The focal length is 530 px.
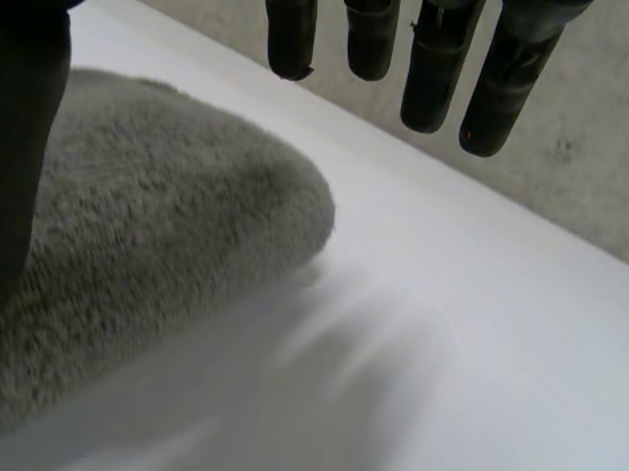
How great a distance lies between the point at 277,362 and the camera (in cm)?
30.8

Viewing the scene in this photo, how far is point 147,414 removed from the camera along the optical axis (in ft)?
0.824

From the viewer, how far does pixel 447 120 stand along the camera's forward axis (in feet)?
2.071

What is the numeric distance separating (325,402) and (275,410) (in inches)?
1.25

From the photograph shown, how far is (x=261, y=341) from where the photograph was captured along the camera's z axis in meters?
0.316

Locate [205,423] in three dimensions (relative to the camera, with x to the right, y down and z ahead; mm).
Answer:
(-55, 96, 258)

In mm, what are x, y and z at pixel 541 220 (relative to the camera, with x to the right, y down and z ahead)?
(246, -16, 593)

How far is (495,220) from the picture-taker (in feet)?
1.826

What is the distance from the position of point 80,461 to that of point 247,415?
0.085m

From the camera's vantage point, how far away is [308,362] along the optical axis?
316mm

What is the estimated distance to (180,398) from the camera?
0.265 meters

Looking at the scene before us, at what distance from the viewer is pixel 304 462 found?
0.260m

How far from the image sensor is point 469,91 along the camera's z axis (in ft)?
2.012

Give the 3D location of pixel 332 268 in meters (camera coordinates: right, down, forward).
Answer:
(0.013, 0.025, 0.400)

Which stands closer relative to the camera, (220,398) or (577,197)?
(220,398)

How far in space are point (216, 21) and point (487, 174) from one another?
1.423 feet

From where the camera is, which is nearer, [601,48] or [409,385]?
[409,385]

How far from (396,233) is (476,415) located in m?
0.186

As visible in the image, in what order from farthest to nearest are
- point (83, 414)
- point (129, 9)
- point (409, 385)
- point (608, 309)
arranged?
point (129, 9), point (608, 309), point (409, 385), point (83, 414)

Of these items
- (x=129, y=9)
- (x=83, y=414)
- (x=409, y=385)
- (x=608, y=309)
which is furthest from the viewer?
(x=129, y=9)

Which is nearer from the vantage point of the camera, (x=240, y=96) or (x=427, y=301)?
(x=427, y=301)

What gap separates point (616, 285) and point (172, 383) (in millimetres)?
446

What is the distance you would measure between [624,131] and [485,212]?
15.2cm
